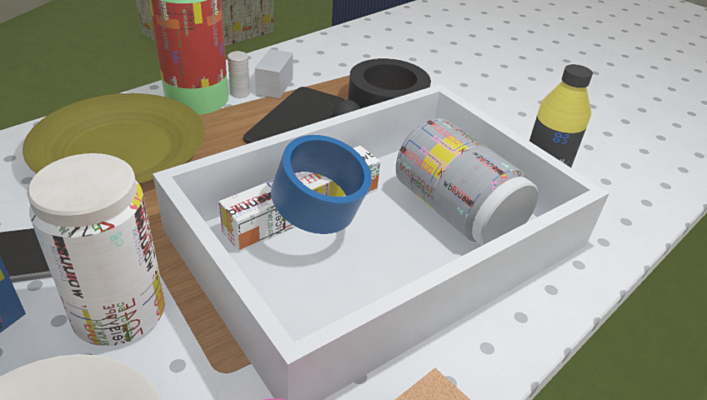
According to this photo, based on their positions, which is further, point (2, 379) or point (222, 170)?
point (222, 170)

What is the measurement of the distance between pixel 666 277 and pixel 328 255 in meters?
1.726

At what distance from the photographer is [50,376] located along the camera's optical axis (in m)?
0.462

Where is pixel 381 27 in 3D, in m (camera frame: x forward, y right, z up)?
(1.071, 0.051, 0.318)

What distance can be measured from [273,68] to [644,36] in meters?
0.747

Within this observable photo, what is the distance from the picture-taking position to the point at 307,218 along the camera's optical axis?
0.559 m

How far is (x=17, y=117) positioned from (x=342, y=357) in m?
2.442

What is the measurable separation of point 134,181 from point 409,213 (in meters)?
0.318

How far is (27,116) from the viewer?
2.425 metres

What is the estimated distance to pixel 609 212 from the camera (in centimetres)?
69.5

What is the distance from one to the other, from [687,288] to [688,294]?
0.027 metres

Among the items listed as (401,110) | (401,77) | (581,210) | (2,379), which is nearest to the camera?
(2,379)

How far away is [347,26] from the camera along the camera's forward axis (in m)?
1.064

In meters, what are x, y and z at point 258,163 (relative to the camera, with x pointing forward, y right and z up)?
(0.628, -0.102, 0.039)

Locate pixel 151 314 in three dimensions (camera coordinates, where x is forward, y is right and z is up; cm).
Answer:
(50.7, -17.6, -10.0)

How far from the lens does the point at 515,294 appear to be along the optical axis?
0.583 m

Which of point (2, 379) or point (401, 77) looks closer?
point (2, 379)

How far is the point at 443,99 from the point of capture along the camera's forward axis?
0.739 metres

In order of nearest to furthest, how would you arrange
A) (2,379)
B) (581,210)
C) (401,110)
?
(2,379) → (581,210) → (401,110)

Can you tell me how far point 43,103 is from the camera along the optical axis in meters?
2.507

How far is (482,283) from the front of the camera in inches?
21.11

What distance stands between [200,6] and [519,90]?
497 millimetres

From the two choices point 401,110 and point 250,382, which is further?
point 401,110
